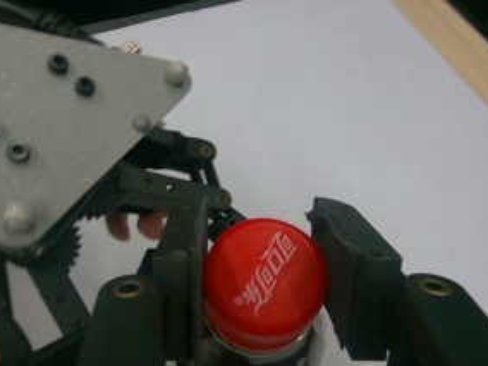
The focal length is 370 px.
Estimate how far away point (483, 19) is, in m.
1.326
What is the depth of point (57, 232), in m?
0.104
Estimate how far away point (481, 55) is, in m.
0.454
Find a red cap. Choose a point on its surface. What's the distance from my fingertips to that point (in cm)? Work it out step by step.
Where the fingertips would meet: pixel (257, 227), depth ≈ 11.2 cm
Red cap: pixel (265, 270), depth ≈ 10.2 cm
Ahead = object depth − fingertip depth = 10.2 − 11.2 = -1.0 cm
Right of the fingertips ≈ 0.1 cm
Down from the fingertips ≈ 1.1 cm
Total distance = √(ahead² + right² + down²) = √((-1.0)² + 0.1² + 1.1²) = 1.5 cm
